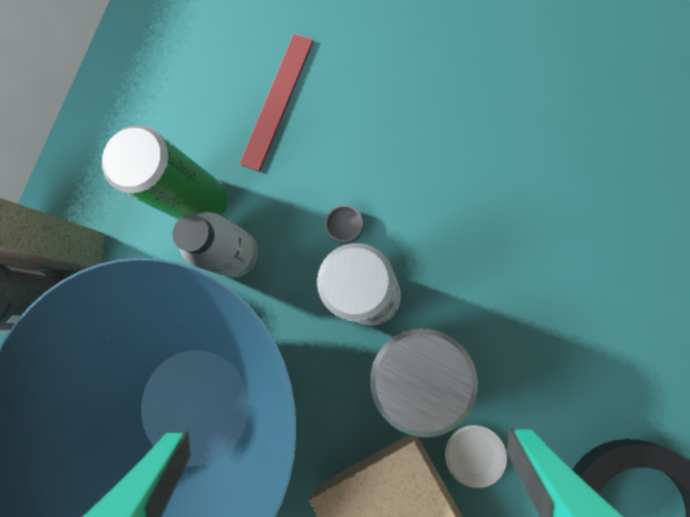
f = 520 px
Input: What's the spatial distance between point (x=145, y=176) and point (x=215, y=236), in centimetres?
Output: 7
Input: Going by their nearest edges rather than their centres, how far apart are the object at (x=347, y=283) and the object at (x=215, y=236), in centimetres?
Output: 9
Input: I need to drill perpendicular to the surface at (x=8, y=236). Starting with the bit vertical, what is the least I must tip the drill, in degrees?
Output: 90
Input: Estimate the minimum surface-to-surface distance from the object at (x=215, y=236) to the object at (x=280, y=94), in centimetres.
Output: 6
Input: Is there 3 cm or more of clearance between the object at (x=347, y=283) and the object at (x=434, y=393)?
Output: no
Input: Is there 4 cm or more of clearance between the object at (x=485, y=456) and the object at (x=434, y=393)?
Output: no
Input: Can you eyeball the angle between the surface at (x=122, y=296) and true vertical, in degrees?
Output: 30
